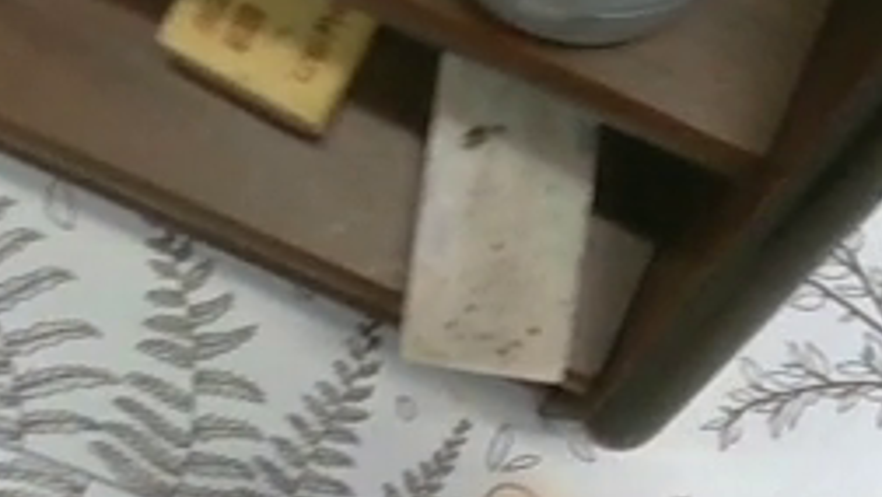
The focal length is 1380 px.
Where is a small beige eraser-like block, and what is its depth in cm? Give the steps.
Location: (257, 33)
Endpoints: (176, 0), (348, 80)
Apparent size = sqrt((348 - 176)^2 + (80 - 0)^2) = 190 px
Real size: about 2.2 cm
Distance = focal length * real size / apparent size = 1380 * 2.2 / 190 = 16.0 cm
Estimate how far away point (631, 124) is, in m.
0.140
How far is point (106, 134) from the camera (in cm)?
17.4
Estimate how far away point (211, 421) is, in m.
0.218
